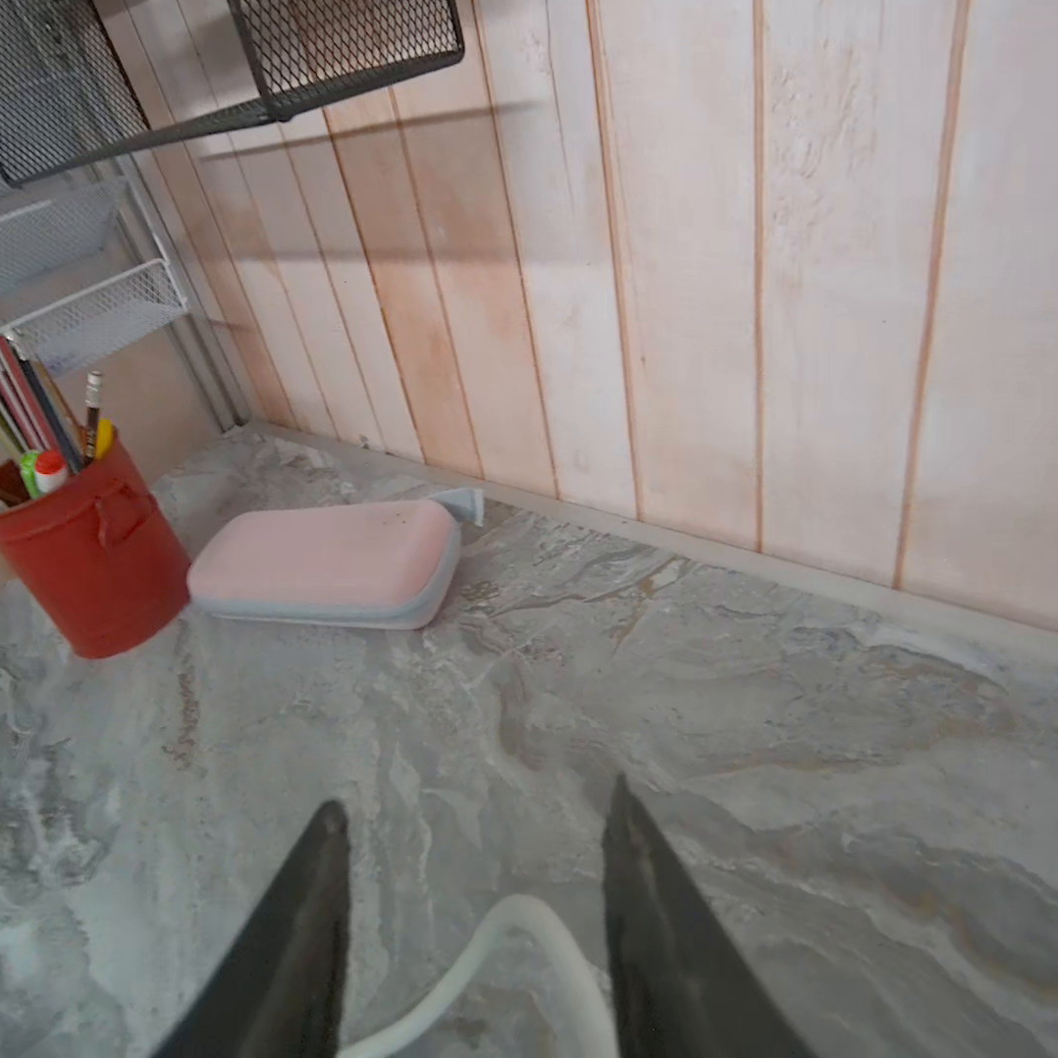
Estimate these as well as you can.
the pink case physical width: 0.07 m
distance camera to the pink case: 0.39 m
